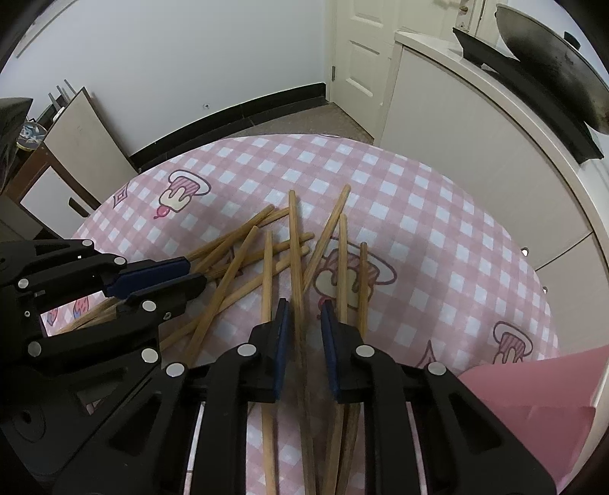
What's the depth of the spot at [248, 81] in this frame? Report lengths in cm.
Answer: 111.4
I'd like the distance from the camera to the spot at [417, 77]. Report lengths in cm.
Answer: 26.2
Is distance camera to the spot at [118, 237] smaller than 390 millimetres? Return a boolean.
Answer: true
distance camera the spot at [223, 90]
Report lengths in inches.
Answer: 43.2
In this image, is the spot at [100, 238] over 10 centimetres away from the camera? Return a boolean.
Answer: true
